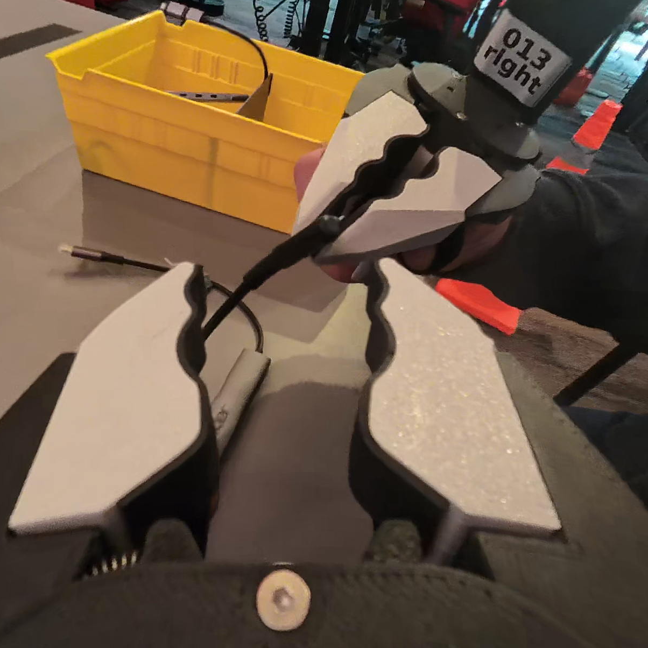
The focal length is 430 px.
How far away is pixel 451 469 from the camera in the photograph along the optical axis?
0.232ft

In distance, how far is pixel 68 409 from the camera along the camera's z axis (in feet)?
0.244

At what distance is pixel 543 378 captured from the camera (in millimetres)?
1450

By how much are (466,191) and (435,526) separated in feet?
0.454

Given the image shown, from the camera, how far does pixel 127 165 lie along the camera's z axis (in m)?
0.380

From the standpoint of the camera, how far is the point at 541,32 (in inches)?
7.59

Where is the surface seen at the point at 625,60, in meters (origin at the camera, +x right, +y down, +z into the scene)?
(3.002, -2.712, 4.532)

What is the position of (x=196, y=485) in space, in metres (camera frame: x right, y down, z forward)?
(-0.022, 0.026, 0.072)

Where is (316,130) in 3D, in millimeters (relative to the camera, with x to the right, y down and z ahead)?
(-14, -243, 522)

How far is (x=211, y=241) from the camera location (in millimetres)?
377

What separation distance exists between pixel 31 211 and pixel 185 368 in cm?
34.9

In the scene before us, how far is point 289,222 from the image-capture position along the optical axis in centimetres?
40.1

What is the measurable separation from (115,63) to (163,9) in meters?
0.125

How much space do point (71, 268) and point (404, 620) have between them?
0.339m

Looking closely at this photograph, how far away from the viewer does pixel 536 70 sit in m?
0.206

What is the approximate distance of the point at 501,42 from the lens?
0.677 feet
